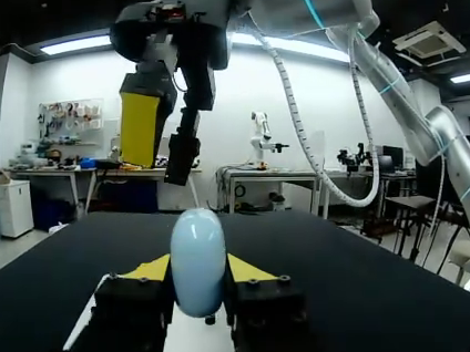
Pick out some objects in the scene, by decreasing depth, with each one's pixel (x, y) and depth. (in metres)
1. tool pegboard: [74, 120], 2.955 m
2. computer monitor: [396, 154], 2.897 m
3. white workbench: [156, 174], 2.552 m
4. white workbench: [234, 177], 2.258 m
5. computer monitor: [385, 162], 2.144 m

